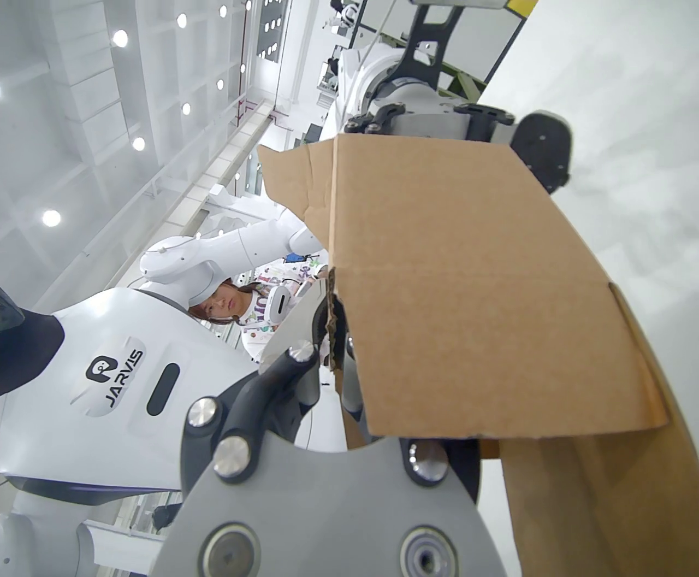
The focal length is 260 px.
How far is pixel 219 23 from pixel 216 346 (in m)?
7.335

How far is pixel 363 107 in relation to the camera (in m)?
0.244

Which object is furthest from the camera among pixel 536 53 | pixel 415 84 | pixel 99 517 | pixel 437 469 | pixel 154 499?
pixel 154 499

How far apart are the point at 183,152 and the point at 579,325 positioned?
6.748 m

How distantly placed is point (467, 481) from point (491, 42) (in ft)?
5.760

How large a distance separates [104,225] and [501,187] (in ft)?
18.872

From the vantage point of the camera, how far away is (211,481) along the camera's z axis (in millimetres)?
52

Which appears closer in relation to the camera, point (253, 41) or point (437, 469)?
point (437, 469)

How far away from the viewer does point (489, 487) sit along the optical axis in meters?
0.275

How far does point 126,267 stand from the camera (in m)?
4.553

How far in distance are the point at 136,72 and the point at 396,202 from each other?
593.3cm

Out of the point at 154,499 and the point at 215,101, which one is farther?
the point at 215,101

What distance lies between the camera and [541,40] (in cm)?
33.6

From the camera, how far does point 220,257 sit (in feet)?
1.751

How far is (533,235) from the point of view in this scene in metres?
0.077

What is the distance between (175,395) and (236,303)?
2.198 ft

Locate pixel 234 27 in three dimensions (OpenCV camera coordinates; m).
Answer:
(-2.372, -5.404, 5.342)

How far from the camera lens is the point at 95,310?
1.215 ft

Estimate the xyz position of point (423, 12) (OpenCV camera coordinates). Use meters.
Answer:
(0.058, -0.185, 0.171)

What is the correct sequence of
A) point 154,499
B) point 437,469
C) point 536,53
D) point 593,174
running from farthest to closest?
point 154,499 > point 536,53 > point 593,174 > point 437,469

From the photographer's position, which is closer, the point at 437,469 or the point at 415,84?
the point at 437,469

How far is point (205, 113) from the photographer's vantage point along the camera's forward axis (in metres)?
5.570

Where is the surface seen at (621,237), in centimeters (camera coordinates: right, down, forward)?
(24.4, -3.2, 20.7)
